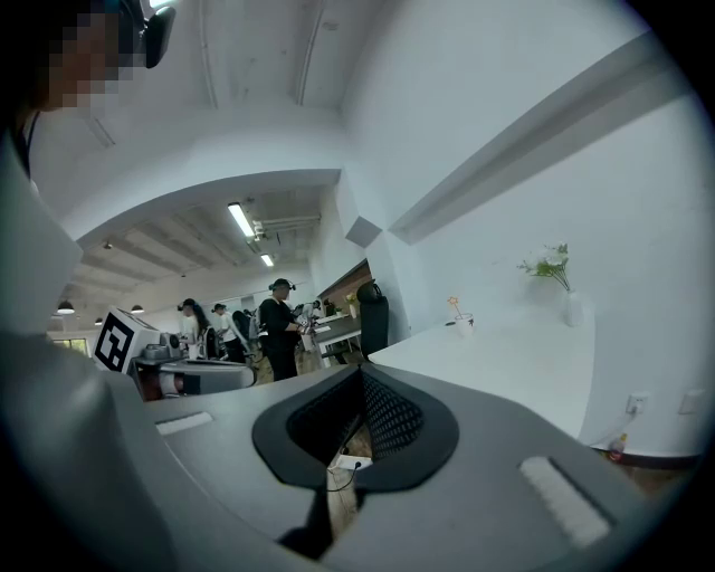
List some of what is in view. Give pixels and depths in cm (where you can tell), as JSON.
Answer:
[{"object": "cup", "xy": [461, 326], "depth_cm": 65.9}, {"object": "stick", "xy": [454, 303]}]

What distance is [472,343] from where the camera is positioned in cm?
58.5

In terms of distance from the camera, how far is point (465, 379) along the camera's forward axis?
0.400 metres

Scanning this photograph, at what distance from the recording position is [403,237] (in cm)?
125.1

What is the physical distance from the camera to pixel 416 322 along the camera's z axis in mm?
1156

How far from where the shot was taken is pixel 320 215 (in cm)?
342.7

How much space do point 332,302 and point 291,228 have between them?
2115mm

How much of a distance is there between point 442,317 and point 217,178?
200.5 centimetres

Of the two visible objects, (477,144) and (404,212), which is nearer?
(477,144)

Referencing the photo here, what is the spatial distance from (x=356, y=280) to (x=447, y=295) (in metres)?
1.761

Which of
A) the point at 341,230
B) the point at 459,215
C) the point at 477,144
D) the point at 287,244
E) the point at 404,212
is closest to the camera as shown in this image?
the point at 477,144

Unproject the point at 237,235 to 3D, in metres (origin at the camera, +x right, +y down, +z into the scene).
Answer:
(-3.323, -1.321, 3.937)

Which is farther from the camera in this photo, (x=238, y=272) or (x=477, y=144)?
(x=238, y=272)

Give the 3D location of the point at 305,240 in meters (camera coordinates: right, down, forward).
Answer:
(-1.625, -1.299, 4.909)

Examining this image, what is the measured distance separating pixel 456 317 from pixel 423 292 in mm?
527

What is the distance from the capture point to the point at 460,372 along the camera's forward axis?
0.437 metres

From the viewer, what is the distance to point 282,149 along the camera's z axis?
1160 mm

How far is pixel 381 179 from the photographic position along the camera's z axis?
3.662 feet
